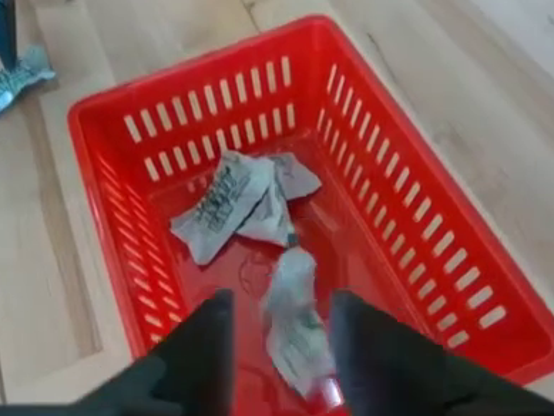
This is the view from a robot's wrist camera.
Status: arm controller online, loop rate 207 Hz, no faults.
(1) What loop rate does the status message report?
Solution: The reported loop rate is 207 Hz.
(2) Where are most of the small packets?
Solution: In the red basket
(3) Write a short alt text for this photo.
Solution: A gripper reaches over a red plastic basket with a few small paper packets inside.
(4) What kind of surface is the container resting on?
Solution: A light wooden surface
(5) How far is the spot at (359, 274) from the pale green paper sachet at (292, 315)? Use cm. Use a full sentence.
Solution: The pale green paper sachet at (292, 315) lies at a distance from the spot at (359, 274) of about 3.6 centimetres.
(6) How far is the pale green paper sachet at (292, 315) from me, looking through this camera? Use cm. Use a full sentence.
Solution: In camera coordinates, the pale green paper sachet at (292, 315) has a depth of 18.1 centimetres.
